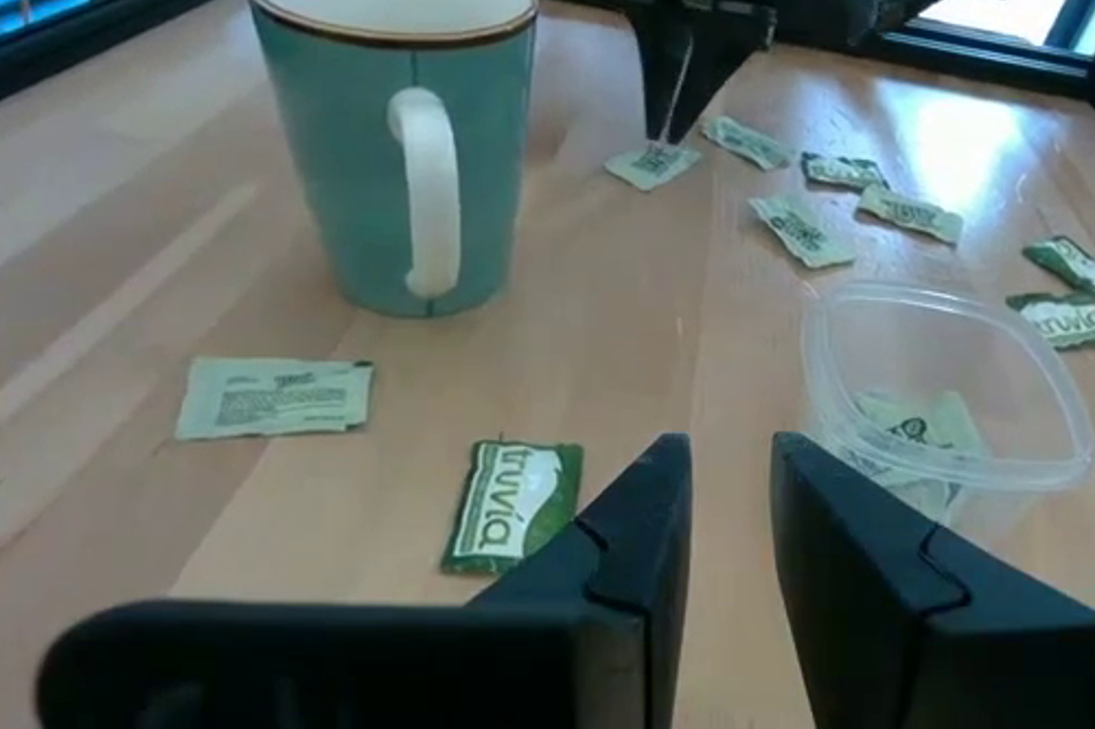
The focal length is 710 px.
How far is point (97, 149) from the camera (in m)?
0.351
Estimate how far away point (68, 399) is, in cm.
23.7
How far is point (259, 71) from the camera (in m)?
0.442
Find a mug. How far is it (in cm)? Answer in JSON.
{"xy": [397, 27], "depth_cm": 21.6}
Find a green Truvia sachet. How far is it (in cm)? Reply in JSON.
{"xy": [522, 478], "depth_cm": 23.9}
